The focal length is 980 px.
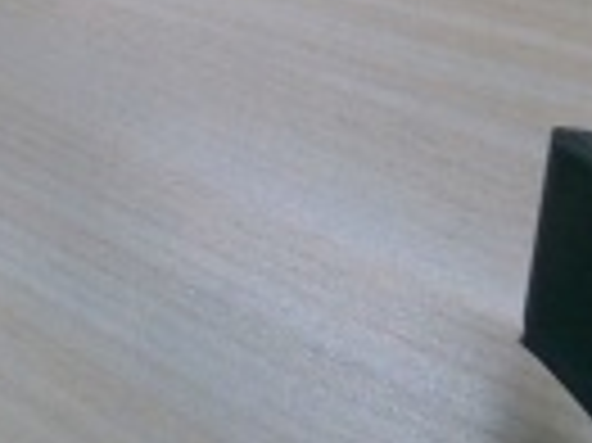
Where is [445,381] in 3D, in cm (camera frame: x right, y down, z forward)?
(1.8, 2.0, 13.0)

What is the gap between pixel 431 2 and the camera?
155mm

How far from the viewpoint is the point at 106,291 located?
0.453 ft

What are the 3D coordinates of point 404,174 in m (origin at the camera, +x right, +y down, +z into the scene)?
(0.014, -0.007, 0.143)

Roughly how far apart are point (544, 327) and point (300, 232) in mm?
39

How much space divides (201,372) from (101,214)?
2.9cm

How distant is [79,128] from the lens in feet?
0.49

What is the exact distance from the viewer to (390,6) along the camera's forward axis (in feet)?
0.51

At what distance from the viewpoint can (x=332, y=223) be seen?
0.460ft

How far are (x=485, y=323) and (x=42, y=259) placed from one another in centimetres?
6.1

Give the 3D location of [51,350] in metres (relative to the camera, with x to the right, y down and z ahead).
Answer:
(-0.034, 0.018, 0.134)

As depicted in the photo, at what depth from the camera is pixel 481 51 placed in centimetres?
15.1

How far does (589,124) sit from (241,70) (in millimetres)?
50

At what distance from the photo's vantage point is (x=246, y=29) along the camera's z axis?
0.16 metres

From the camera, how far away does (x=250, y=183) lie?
144 millimetres

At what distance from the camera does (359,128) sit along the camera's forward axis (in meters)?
0.15

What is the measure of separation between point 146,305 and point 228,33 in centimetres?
4.7
